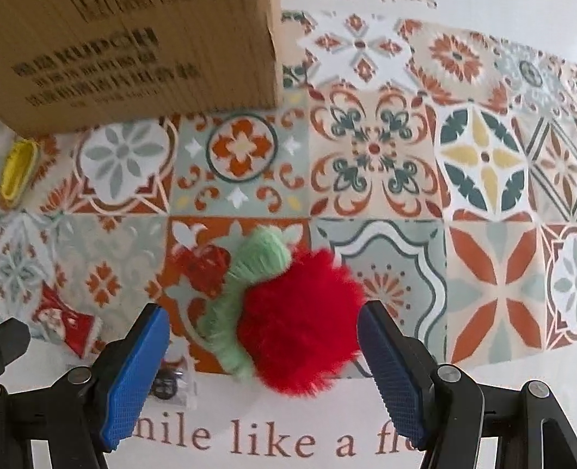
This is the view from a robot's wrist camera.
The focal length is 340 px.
- Work out how far the spot at column 379, row 157 is from the camera's viewpoint. Answer in millimeters. Number only.
= 219
- What's the straight distance from the spot at column 379, row 157 over to the spot at column 504, row 167? Answer in millimeters. Number only.
= 105
- Camera distance of the spot at column 63, row 220? Answer in millimeters. Number only.
= 213
- Determine the distance from the spot at column 231, row 74 to the spot at column 247, row 436. Answer in millimeters. Number only.
= 221
- How far is the spot at column 231, row 74 from me, looking through this camera? Answer in millimeters. Number only.
= 180
- Between the spot at column 286, row 26 and the spot at column 17, row 17, which is nearer the lens?
= spot at column 17, row 17
- what is distance of the spot at column 504, row 167 to the camera
Answer in millimeters. Number only.
= 217
- What is the depth value of the spot at column 247, row 436? Answer in millimeters. Number only.
= 182
